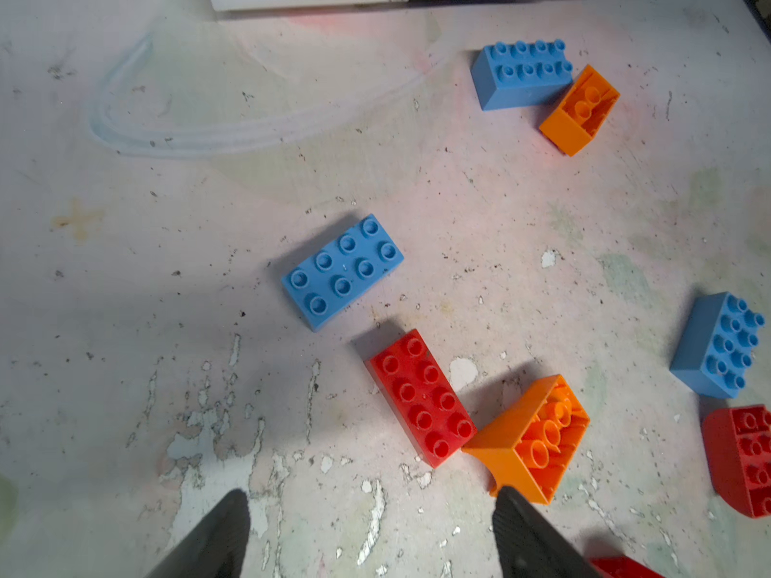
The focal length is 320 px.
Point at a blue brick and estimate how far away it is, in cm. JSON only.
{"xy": [341, 273], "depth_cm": 17.7}
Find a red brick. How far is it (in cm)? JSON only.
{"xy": [422, 399], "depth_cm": 17.4}
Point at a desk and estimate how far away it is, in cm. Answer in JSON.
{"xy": [119, 300], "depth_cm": 16.9}
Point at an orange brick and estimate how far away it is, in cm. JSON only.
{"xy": [532, 440], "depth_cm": 17.0}
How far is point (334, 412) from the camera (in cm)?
18.1
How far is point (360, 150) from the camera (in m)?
0.211
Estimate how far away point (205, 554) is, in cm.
6.9
